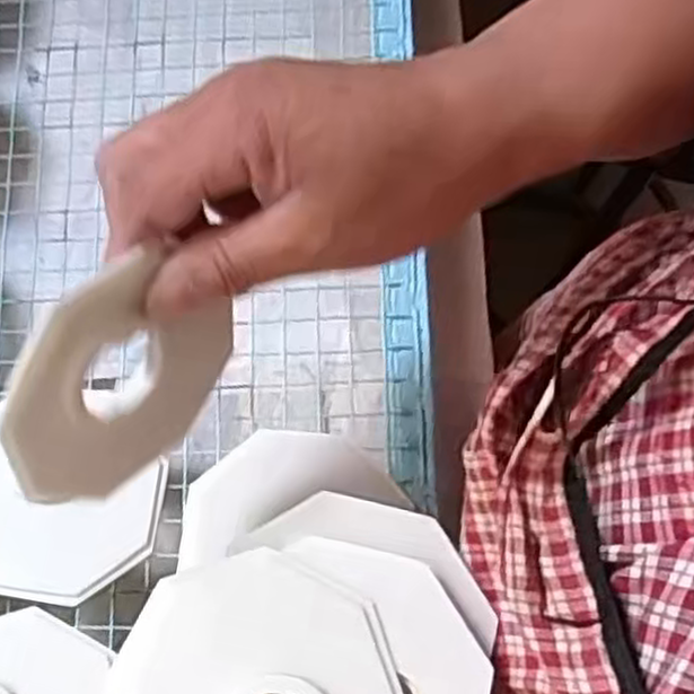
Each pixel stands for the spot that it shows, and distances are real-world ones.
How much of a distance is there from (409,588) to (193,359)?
11.9 centimetres

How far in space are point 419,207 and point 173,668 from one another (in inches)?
6.95

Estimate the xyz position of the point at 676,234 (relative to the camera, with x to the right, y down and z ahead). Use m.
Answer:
(0.120, -0.040, 0.344)

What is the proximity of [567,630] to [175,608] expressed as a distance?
5.26 inches

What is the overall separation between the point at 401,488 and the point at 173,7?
0.293 metres

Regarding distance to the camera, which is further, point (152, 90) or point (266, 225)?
point (152, 90)

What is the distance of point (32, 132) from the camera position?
0.449 meters

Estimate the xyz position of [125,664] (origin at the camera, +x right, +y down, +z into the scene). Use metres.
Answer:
(-0.080, 0.116, 0.289)

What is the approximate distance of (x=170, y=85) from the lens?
18.26 inches

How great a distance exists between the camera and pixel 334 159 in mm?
249

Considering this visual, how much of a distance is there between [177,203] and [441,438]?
0.331 meters

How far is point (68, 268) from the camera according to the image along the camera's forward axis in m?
0.421

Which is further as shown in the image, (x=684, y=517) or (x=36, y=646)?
(x=36, y=646)

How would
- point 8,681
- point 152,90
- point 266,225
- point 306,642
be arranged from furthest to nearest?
point 152,90, point 8,681, point 306,642, point 266,225

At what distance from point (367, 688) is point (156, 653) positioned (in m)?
0.076

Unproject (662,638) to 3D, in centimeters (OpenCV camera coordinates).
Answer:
(9.3, 8.7, 25.6)

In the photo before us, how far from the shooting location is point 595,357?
0.280 meters

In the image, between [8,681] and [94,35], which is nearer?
[8,681]

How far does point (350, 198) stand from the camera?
25.3 cm

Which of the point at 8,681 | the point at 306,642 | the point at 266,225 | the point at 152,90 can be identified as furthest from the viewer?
the point at 152,90

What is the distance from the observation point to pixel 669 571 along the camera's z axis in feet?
0.848

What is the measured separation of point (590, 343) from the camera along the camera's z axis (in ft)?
0.926

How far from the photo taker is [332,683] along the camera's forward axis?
0.283 meters
